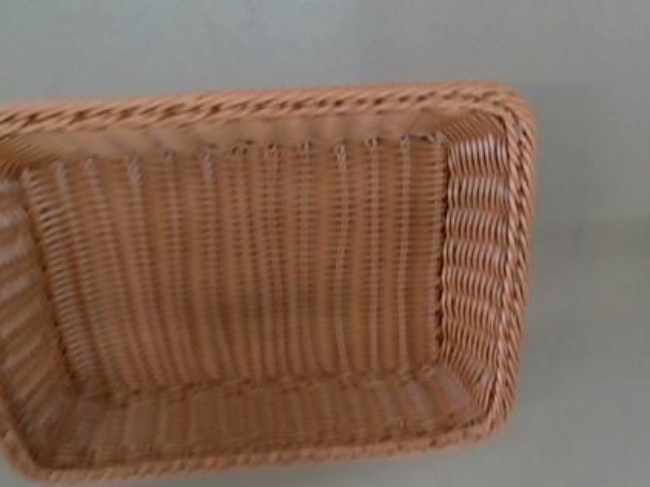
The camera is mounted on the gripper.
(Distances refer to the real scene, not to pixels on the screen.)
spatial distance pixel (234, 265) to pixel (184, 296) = 4cm.
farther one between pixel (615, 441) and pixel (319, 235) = Pixel (615, 441).
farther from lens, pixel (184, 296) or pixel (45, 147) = Pixel (184, 296).
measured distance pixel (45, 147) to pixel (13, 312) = 11cm.
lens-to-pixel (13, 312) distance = 37cm.
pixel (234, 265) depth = 41cm.
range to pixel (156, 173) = 38cm.
